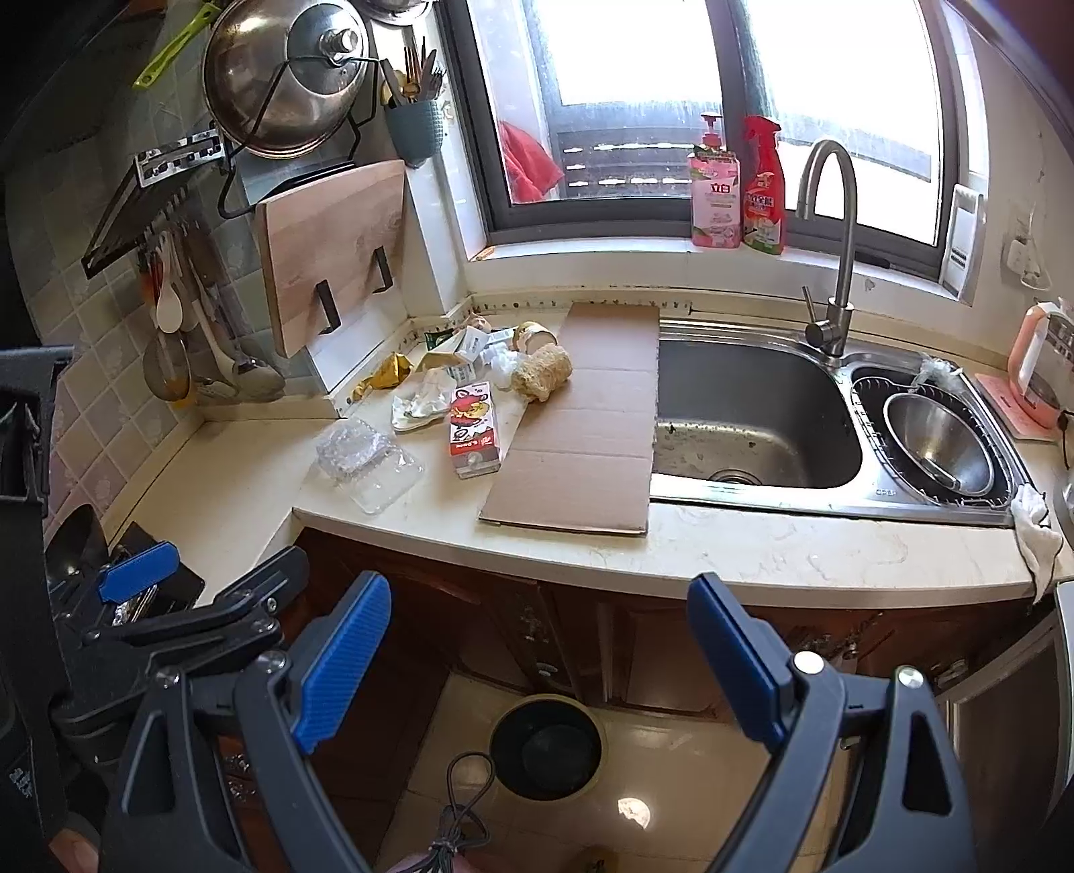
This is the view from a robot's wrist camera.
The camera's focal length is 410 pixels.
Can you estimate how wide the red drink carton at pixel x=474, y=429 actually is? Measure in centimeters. 5.6 centimeters
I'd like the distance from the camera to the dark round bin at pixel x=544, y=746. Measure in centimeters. 83.2 centimeters
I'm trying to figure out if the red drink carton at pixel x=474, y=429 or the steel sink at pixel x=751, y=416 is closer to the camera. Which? the red drink carton
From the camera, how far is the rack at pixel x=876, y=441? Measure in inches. 16.5 inches
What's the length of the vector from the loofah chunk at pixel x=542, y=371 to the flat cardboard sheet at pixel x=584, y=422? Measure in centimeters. 8.8 centimeters
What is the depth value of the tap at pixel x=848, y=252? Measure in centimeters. 42.9 centimeters
